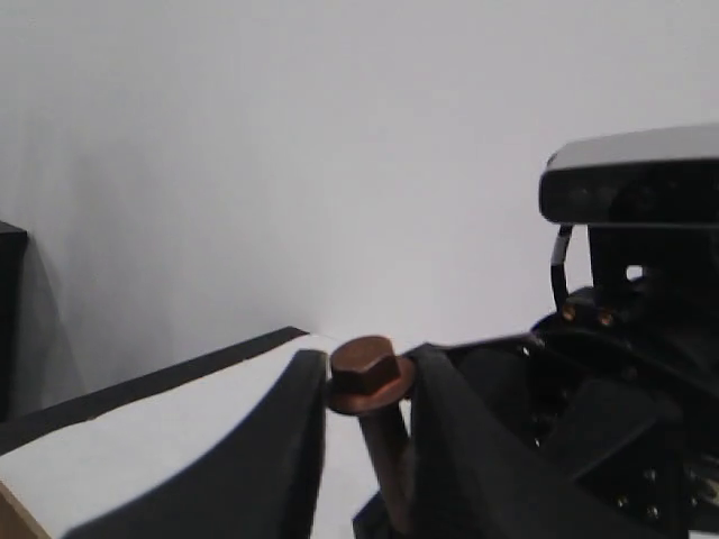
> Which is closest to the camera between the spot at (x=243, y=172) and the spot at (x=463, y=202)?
the spot at (x=463, y=202)
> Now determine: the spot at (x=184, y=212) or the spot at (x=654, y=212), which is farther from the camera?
the spot at (x=184, y=212)
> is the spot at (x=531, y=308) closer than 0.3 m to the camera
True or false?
false
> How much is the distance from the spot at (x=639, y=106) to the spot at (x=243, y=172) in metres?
about 0.552 m
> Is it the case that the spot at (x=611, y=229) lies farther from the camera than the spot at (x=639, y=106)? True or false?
false
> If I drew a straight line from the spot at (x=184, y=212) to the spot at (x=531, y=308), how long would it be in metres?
about 0.590 m
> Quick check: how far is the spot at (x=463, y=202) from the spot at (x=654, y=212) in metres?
about 0.539 m
